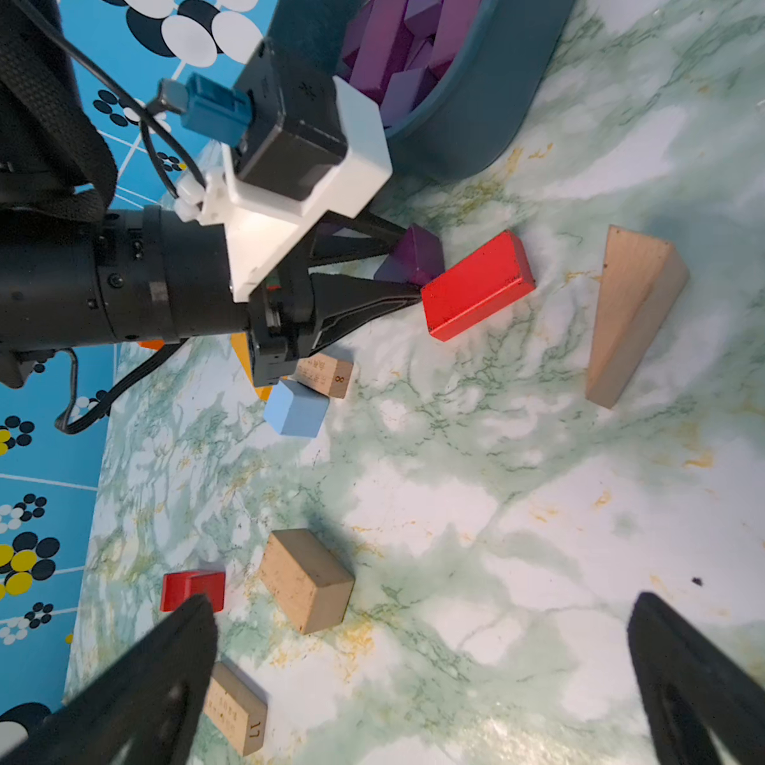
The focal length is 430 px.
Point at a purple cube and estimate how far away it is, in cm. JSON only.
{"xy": [414, 264], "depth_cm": 24.9}
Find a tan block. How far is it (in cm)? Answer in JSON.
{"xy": [303, 575], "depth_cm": 24.4}
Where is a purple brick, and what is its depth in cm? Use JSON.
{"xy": [388, 38], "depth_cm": 25.8}
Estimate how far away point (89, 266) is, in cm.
18.1
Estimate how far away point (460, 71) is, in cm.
18.4
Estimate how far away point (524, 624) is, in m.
0.187
